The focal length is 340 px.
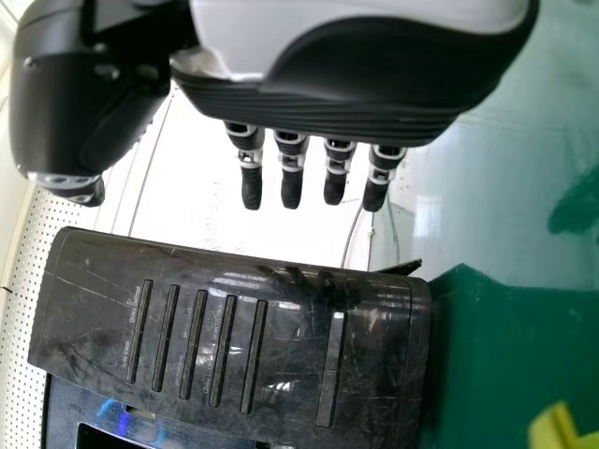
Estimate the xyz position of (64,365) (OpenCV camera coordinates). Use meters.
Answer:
(-0.167, 0.111, 0.177)

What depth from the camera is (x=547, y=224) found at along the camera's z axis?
10.1cm

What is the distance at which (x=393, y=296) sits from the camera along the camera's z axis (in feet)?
0.640

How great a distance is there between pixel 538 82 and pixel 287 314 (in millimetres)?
173

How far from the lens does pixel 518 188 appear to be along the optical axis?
12.5cm

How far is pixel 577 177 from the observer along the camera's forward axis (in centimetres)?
8.5

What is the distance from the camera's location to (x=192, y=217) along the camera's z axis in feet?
2.617

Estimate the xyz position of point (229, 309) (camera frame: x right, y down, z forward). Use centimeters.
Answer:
(-4.9, 6.4, 19.4)

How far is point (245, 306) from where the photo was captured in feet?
0.639

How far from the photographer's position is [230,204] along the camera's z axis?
815 millimetres

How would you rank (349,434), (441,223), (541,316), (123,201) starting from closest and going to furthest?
(541,316) → (349,434) → (441,223) → (123,201)

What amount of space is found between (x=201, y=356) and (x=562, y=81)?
0.720 feet

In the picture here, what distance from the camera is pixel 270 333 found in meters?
0.188

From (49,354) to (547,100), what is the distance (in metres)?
0.313

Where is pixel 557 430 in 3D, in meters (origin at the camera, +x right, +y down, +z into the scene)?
(0.071, 0.066, 0.068)

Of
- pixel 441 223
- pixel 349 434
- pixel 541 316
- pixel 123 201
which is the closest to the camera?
pixel 541 316

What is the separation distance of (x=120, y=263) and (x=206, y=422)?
0.114 metres

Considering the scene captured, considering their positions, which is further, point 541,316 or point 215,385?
point 215,385

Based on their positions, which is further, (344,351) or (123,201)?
(123,201)

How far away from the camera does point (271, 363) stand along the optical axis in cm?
18.1

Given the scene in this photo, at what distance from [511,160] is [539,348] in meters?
0.080

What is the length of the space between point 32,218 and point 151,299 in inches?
35.30

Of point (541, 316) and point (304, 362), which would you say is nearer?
point (541, 316)
